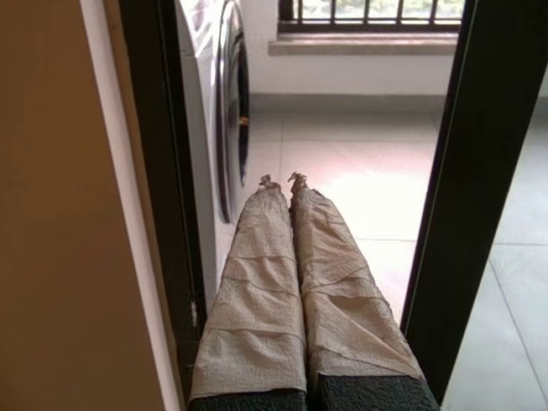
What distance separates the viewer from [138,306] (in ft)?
2.545

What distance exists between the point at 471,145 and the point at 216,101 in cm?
74.5

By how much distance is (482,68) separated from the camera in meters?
0.599

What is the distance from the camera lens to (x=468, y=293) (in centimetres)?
80.2

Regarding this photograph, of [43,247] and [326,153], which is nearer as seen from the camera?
[43,247]

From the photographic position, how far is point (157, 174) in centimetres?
74.1

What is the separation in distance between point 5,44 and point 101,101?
0.358 feet

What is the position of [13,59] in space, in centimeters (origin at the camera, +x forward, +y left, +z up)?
(55.8, 27.0, 15.1)

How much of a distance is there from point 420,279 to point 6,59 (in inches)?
23.95

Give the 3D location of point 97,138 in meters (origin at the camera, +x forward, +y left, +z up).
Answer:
(0.603, 0.197, 0.074)

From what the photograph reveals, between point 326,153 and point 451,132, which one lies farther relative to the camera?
point 326,153

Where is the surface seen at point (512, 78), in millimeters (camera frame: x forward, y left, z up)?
(601, -251, 134)

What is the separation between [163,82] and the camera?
0.655 meters

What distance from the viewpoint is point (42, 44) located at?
541 millimetres

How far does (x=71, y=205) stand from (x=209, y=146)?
0.594 metres

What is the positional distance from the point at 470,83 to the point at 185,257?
47.0 centimetres

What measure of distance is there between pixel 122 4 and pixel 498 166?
1.540 ft

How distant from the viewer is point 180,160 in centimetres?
73.7

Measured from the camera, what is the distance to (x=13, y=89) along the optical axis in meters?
0.580

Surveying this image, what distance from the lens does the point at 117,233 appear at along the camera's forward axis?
2.266ft
